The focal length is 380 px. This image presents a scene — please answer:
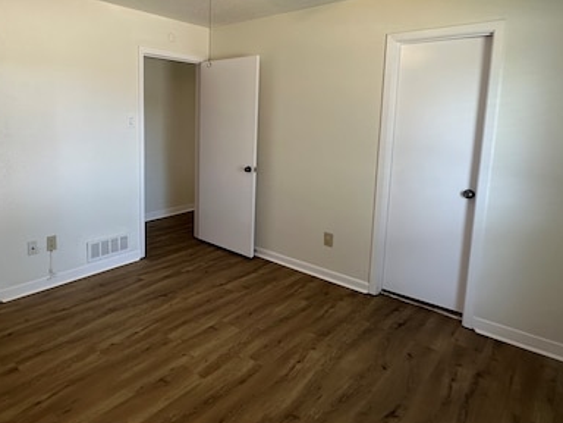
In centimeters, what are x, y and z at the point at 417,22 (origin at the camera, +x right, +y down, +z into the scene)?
(97, -141, 284)

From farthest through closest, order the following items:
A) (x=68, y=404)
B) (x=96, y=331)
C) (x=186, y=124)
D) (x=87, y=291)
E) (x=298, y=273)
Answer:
(x=186, y=124) → (x=298, y=273) → (x=87, y=291) → (x=96, y=331) → (x=68, y=404)

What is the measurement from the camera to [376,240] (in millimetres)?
3327

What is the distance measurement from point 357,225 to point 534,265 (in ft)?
3.81

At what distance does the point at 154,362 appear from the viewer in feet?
7.50

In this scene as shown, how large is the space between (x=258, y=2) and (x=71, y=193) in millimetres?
2298

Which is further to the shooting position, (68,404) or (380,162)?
(380,162)

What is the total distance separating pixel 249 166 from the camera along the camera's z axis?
3712 mm

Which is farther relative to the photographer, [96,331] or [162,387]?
[96,331]

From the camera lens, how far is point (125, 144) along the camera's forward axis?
131 inches

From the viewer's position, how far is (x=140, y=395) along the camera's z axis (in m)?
2.02

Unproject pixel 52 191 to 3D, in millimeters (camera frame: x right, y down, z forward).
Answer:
(-1917, -162, 2851)

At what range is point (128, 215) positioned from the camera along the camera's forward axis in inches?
138

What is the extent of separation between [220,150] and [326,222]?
51.9 inches

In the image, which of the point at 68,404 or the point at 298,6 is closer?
the point at 68,404

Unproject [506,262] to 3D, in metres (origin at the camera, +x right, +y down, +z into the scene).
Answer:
(1.44, 0.30, 2.86)

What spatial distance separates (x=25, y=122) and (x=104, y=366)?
1871 millimetres

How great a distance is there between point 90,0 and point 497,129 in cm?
321

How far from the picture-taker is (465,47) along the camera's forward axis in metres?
2.76

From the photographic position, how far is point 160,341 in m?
2.48

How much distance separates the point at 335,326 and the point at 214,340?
2.84 ft

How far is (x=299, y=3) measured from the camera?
3083mm

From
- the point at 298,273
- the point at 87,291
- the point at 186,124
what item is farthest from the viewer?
the point at 186,124
